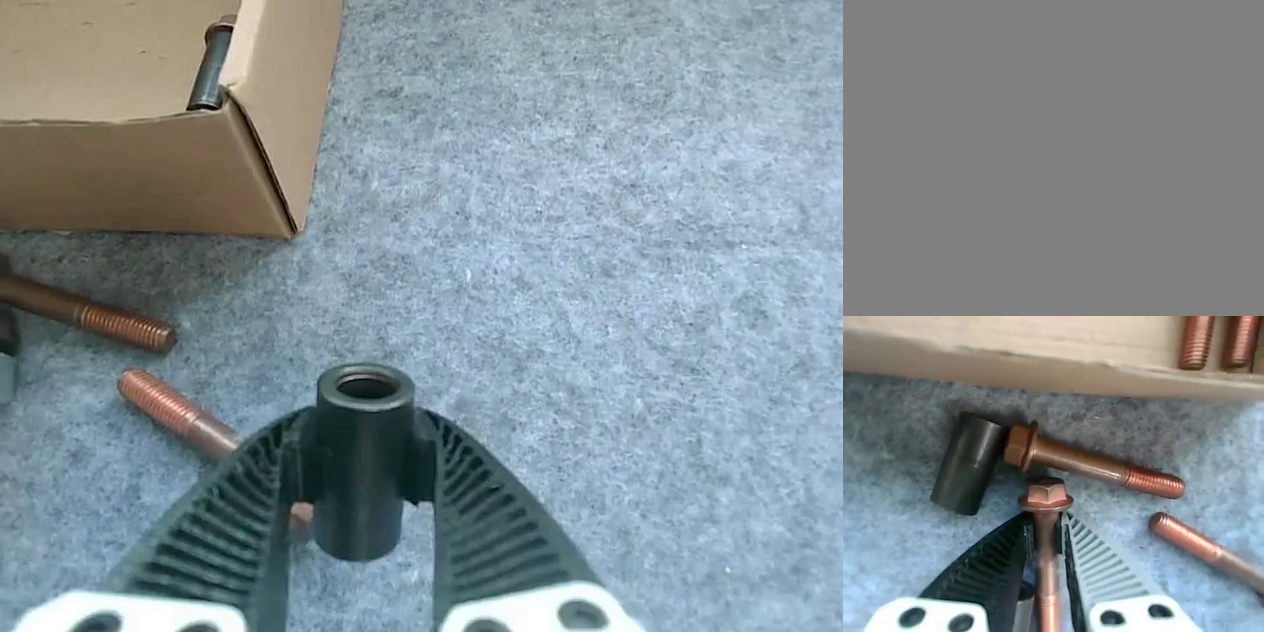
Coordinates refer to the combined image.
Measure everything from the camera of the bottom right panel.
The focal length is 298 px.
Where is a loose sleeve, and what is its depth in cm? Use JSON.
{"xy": [969, 464], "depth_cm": 10.0}
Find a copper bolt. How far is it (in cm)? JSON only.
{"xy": [1046, 497], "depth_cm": 10.0}
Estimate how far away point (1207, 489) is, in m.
0.120
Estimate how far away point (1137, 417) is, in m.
0.111
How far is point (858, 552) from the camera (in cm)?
10.9
